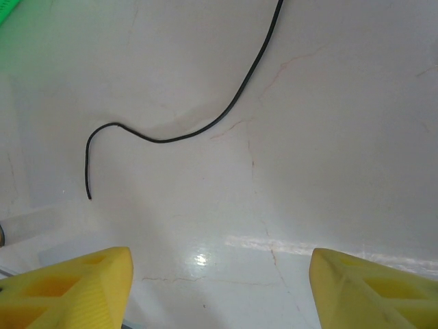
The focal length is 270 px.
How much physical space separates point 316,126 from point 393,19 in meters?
0.073

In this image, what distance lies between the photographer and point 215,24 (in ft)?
0.710

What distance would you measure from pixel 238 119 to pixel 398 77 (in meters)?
0.108

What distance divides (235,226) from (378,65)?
157mm

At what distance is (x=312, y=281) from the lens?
0.303 ft

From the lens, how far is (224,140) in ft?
0.742

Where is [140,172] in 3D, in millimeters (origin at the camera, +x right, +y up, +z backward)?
(-83, -8, -287)

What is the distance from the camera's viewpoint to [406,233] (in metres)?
0.165

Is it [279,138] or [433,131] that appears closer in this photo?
[433,131]

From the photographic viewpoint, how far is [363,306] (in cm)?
6.2

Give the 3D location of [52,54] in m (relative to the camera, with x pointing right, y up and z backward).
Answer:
(-0.217, 0.144, -0.350)

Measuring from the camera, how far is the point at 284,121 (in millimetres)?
196

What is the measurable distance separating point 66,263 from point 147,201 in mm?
213

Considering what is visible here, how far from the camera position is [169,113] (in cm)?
25.4

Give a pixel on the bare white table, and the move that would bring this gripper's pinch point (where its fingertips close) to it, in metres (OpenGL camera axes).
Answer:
(342, 137), offset (0.081, 0.052, -0.083)

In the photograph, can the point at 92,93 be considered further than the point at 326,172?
Yes

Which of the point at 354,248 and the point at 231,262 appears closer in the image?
the point at 354,248

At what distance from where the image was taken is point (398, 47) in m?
0.154
